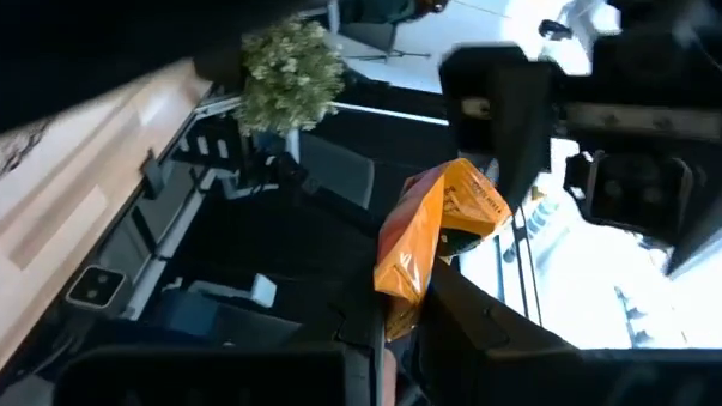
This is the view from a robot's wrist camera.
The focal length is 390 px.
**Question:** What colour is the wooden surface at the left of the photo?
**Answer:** The wooden surface is light brown.

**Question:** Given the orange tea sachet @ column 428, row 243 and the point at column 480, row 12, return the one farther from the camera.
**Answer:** The point at column 480, row 12.

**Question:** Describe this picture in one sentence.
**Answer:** A tilted view from a gripper's camera shows a shiny, crumpled orange packet near the dark gripper parts, with a leafy plant, a wooden surface and a bright area in the background.

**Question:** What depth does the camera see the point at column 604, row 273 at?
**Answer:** Approximately 259 cm.

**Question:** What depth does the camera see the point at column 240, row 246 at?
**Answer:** Approximately 218 cm.

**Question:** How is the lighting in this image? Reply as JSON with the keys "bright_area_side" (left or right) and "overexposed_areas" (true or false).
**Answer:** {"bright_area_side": "right", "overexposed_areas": true}

